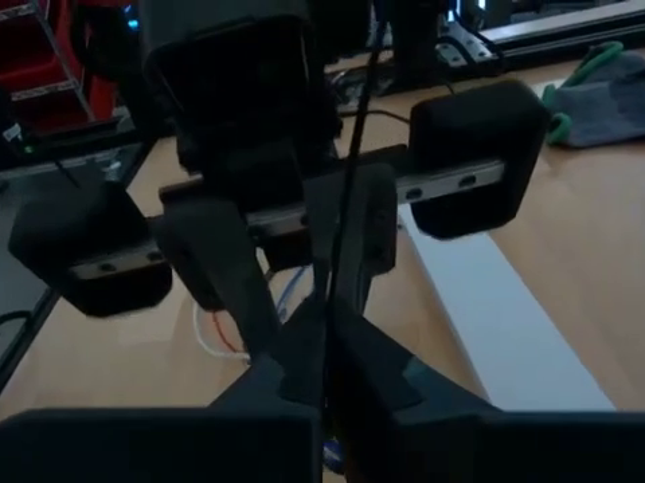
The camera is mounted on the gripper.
### In this photo, does the spot at pixel 518,399 lie less than 11cm from the point the shot was taken from?
Nope.

### So how far is the spot at pixel 518,399 from the spot at pixel 327,242?
Around 15.2cm.

### the depth at the spot at pixel 135,168?
Around 52.2cm.

